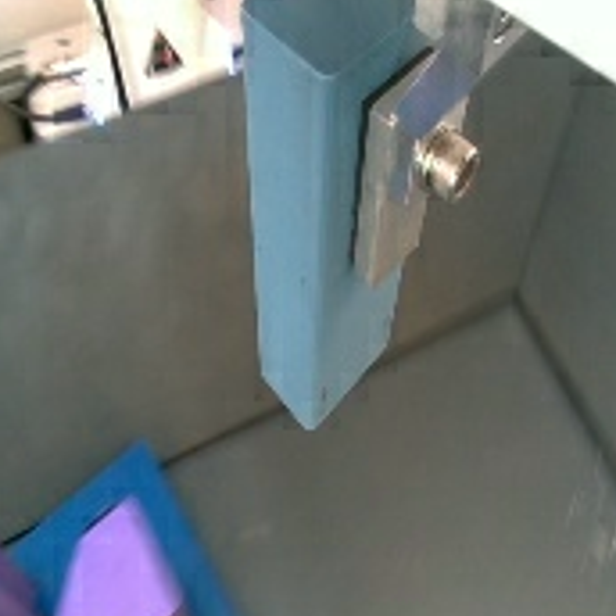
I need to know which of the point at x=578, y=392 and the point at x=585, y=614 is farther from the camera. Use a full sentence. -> Of the point at x=578, y=392 and the point at x=585, y=614, the camera is farther from the point at x=578, y=392.
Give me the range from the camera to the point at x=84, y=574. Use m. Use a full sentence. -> The distance from the camera to the point at x=84, y=574 is 0.272m.
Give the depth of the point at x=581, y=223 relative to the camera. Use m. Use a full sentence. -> Judging by eye, the point at x=581, y=223 is 0.491m from the camera.
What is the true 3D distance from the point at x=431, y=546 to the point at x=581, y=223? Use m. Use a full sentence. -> The distance of the point at x=431, y=546 from the point at x=581, y=223 is about 0.249m.
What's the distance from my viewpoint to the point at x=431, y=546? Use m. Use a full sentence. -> The camera sees the point at x=431, y=546 at a depth of 0.426m.
